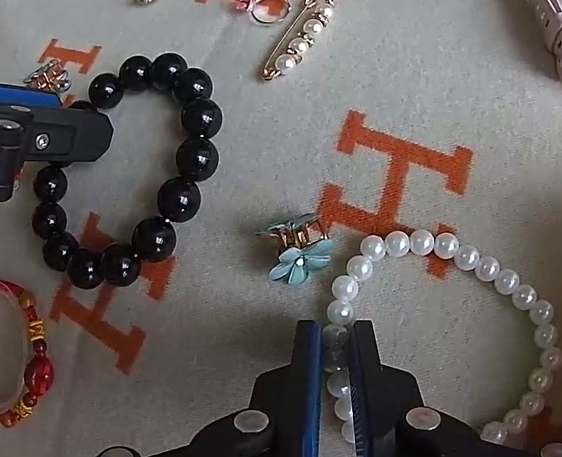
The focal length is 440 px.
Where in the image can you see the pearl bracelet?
[454, 250]

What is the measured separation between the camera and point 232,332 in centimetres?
13.9

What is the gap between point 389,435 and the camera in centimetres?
7.2

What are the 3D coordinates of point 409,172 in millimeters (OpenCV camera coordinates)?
(42, -18, 139)

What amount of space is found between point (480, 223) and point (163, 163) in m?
0.115

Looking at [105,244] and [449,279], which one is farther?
[105,244]

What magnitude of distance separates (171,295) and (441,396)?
9.5 cm

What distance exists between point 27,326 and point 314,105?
0.141 meters

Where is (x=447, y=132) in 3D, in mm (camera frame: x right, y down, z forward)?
(56, -33, 139)

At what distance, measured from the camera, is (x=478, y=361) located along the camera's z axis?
0.119m

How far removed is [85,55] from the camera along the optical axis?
191 millimetres

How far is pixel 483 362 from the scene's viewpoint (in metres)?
0.118

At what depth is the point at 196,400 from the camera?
13.5 centimetres

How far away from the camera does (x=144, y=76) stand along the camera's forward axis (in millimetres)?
166

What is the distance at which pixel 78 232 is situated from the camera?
6.42 inches

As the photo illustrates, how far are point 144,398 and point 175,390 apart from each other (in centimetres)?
1.3

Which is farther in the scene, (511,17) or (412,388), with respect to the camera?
(511,17)

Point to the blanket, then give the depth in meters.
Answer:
[454, 111], 0.140 meters

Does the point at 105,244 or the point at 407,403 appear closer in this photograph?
the point at 407,403
